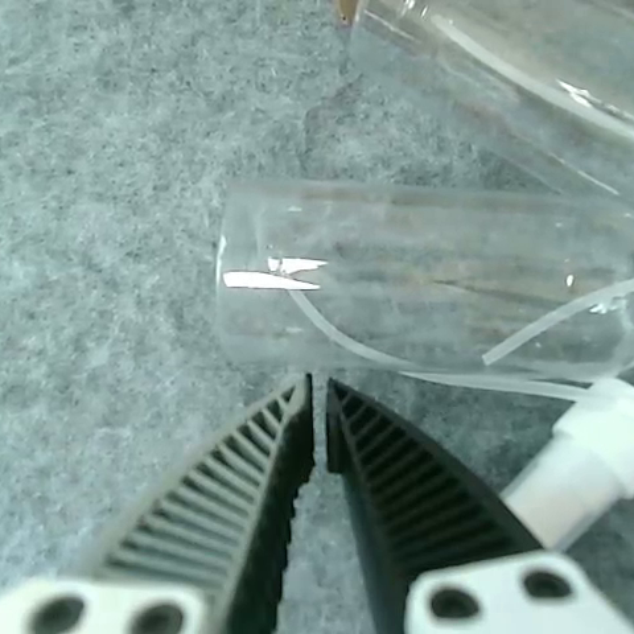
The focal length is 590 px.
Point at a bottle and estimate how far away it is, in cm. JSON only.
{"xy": [342, 274], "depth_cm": 15.6}
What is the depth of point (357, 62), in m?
0.17
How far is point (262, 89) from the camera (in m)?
0.17
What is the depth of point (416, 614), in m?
0.07
